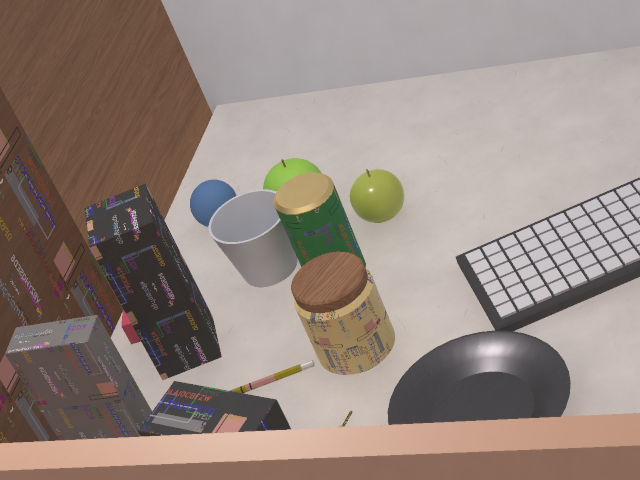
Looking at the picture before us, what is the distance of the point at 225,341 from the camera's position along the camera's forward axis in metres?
1.60

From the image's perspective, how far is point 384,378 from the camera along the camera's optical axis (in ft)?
4.84

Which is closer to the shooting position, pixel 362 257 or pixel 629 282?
pixel 629 282

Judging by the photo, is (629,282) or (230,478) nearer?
(230,478)

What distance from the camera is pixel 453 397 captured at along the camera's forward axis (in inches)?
55.83

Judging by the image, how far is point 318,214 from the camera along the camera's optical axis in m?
1.53

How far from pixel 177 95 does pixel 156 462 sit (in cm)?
300.4

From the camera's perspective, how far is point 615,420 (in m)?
0.70

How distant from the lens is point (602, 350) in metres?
1.41

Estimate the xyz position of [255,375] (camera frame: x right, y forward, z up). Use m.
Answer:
(-0.067, 1.540, -0.140)

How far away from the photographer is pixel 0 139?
2058 mm

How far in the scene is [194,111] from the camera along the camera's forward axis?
11.962ft

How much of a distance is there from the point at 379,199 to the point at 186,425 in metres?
0.37

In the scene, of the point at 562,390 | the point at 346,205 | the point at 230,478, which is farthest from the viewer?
the point at 346,205

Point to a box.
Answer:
[78,379]

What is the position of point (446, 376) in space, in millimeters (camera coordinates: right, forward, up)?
(122, 1436, -132)

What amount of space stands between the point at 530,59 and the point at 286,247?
417 millimetres

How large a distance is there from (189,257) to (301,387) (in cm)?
29.7
